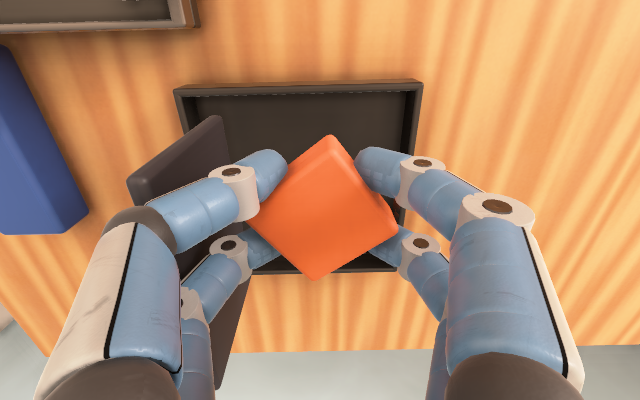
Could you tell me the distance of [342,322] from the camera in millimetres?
324

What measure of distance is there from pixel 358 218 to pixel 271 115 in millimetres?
121

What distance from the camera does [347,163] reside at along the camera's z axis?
11.1 cm

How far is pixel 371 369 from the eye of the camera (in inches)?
39.91

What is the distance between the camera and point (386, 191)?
113 mm

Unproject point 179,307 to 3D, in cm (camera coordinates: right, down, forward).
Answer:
(-3.0, 2.3, 6.1)

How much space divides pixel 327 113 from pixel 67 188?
210 millimetres

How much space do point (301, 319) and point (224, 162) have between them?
0.22m

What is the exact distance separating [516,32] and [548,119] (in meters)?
0.07

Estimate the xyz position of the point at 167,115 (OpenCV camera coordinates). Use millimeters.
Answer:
(-111, -62, 210)

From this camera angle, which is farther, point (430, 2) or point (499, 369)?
point (430, 2)

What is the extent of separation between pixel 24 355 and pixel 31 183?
4.643 ft

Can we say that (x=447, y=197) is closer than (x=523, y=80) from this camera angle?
Yes

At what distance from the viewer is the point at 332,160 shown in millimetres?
108

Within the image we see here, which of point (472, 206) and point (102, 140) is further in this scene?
point (102, 140)

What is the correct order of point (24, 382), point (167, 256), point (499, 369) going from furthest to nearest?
point (24, 382) → point (167, 256) → point (499, 369)

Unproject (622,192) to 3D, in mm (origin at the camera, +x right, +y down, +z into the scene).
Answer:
(257, -6, 244)

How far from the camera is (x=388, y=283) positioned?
29.4cm

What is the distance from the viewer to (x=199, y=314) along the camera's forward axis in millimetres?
98

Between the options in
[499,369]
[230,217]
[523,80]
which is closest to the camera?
[499,369]

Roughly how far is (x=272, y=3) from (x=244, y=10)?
18 millimetres

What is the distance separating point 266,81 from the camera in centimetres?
19.9

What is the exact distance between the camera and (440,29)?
0.18 metres
